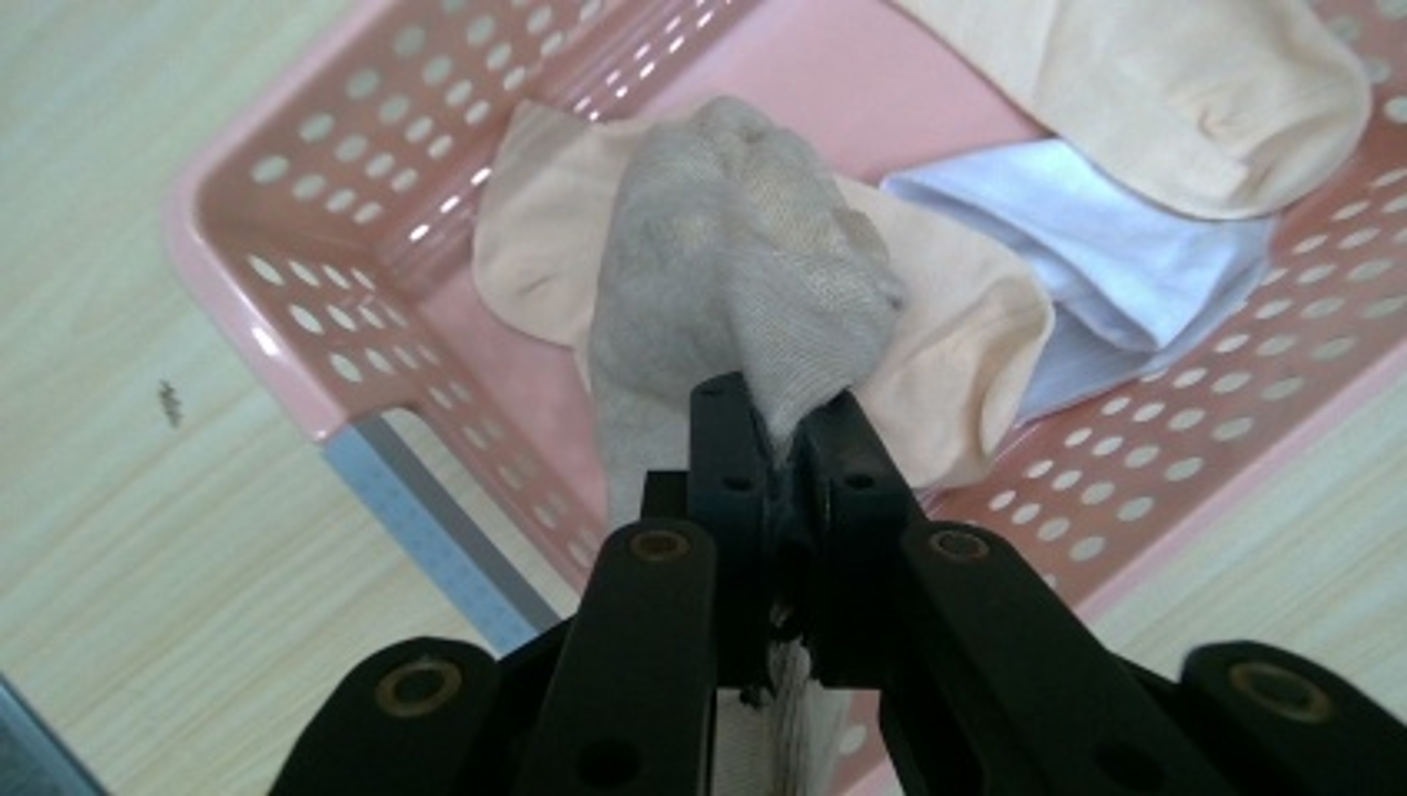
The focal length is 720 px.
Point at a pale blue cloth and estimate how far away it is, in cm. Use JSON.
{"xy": [1149, 273], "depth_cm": 20.3}
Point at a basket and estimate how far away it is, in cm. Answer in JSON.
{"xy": [323, 200], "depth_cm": 19.7}
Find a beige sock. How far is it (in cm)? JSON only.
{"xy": [1202, 94], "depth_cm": 22.9}
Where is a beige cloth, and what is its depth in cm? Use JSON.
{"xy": [944, 386], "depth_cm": 21.9}
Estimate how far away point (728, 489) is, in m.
0.084
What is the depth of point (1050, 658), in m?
0.058
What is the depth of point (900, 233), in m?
0.213
